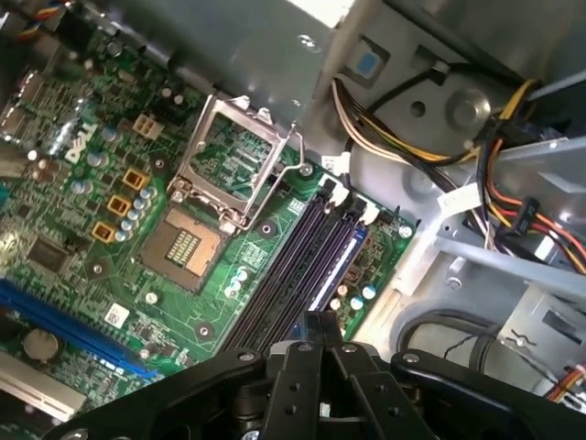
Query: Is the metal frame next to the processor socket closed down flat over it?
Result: No, the metal frame is swung open, leaving the socket uncovered.
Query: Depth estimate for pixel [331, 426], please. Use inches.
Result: 3.3
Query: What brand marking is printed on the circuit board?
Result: The circuit board has a white DELL logo printed on it.
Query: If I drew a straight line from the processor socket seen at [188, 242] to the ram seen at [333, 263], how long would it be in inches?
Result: 3.5
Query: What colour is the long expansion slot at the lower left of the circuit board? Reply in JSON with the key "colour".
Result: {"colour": "blue"}
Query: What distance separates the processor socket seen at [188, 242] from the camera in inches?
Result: 8.7
